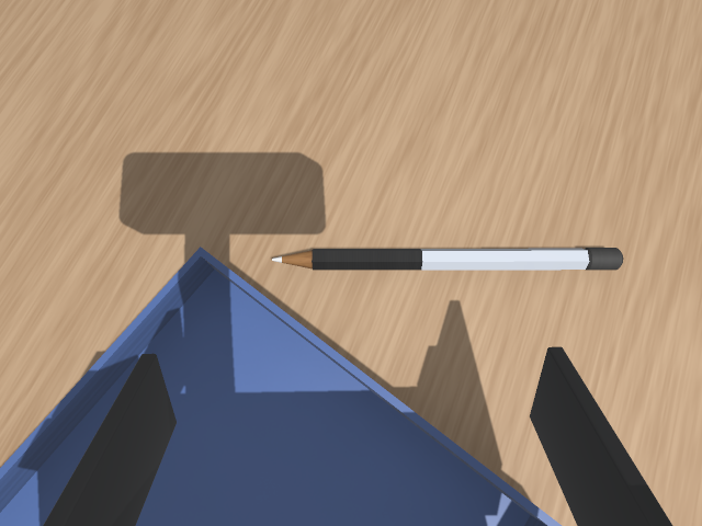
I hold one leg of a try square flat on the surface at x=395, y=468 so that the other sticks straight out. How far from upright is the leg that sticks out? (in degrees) 0
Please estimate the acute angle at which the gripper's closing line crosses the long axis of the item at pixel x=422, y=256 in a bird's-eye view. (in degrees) 1
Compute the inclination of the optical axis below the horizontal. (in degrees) 73
